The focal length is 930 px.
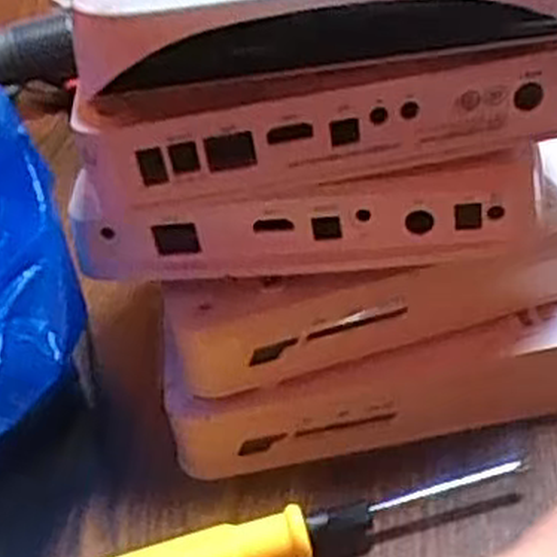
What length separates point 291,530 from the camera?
0.308m

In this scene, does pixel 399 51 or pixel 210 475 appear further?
pixel 210 475

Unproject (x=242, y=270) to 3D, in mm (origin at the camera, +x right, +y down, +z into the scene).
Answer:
(-13, -3, 339)

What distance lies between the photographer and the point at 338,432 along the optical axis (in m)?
0.348

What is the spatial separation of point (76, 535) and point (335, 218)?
0.492 ft

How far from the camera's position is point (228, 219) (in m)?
0.333

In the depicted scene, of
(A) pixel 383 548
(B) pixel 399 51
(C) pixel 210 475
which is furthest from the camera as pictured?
(C) pixel 210 475

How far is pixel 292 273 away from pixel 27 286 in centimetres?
9.1

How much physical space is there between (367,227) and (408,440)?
8.6cm

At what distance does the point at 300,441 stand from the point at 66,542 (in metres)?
0.093

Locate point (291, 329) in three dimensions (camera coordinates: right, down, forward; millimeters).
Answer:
(5, 19, 334)

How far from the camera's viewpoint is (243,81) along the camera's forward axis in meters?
0.295

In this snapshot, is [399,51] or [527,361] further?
[527,361]

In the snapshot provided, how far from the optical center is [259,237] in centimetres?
33.5

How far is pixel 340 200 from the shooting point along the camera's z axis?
0.321 meters

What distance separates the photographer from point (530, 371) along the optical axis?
34.2 centimetres

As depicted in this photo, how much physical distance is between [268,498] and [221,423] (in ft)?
0.109

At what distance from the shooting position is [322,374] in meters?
0.341

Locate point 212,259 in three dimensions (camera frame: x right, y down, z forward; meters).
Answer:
(-0.024, -0.007, 0.341)

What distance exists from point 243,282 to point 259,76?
0.079 m

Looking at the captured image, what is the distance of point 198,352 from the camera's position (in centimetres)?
33.7

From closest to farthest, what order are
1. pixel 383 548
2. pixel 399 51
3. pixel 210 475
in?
pixel 399 51 → pixel 383 548 → pixel 210 475

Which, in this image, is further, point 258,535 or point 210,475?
point 210,475
